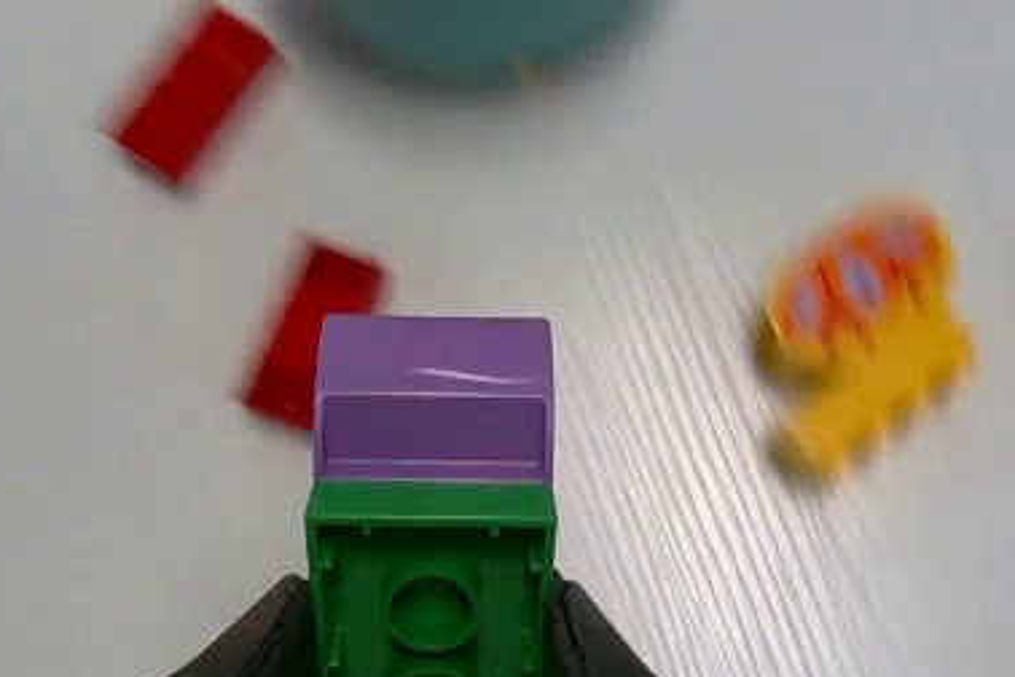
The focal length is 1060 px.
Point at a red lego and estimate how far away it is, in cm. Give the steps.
Location: (336, 283)
Edges: (280, 420), (353, 255)
Span in the image = √((353 − 280)² + (420 − 255)²) = 180 px
Actual span ≈ 6.2 cm
Depth = focal length × actual span / span in the image = 1060 × 6.2 / 180 = 36.5 cm
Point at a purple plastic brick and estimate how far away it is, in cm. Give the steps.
Location: (428, 398)
Edges: (318, 397), (551, 400)
Span in the image = √((551 − 318)² + (400 − 397)²) = 233 px
Actual span ≈ 3.1 cm
Depth = focal length × actual span / span in the image = 1060 × 3.1 / 233 = 14.1 cm
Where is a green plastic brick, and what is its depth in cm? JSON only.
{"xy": [433, 573], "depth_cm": 13.6}
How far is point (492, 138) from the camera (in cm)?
38.6
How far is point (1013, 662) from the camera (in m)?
0.337
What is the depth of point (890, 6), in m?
0.377
